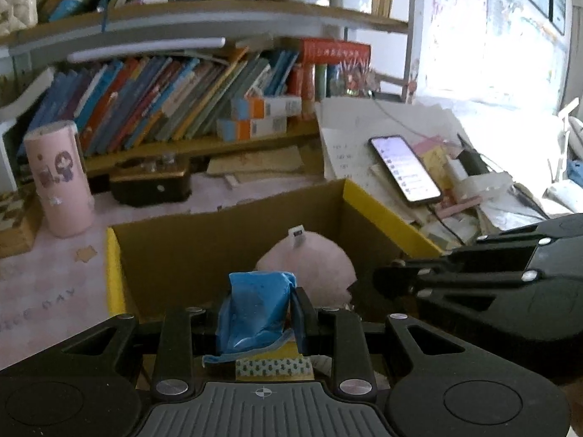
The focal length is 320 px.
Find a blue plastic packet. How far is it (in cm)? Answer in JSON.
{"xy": [259, 295], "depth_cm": 13.9}
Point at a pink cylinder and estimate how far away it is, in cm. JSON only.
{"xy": [58, 178], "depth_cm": 36.8}
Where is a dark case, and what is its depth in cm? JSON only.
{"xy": [150, 182], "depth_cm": 47.2}
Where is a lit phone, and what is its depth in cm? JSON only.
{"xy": [404, 169], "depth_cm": 49.2}
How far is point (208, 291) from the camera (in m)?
0.320
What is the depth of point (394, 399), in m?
0.053
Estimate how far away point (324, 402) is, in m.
0.055
